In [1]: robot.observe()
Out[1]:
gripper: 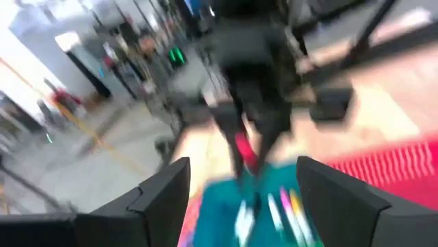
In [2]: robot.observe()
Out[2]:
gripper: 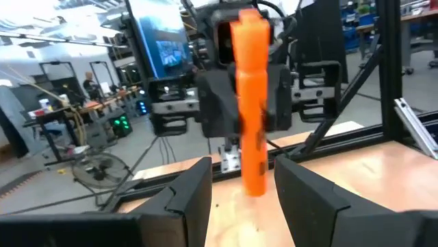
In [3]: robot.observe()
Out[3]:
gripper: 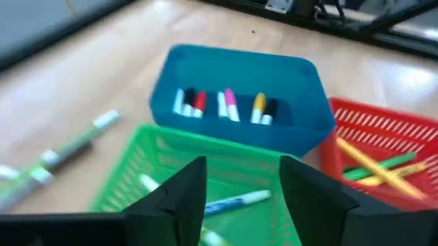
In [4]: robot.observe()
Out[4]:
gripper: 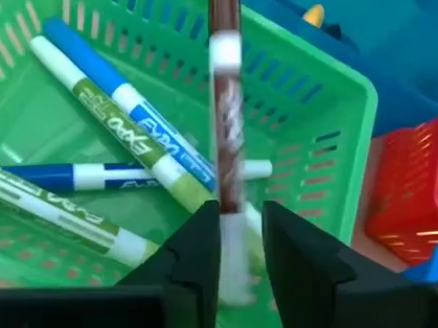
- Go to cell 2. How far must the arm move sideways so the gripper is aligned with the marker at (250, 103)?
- right by 7 mm
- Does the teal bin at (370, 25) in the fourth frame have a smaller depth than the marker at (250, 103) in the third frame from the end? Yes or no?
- no
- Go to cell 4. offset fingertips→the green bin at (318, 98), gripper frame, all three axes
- right by 39 mm / up by 28 mm / forward by 50 mm
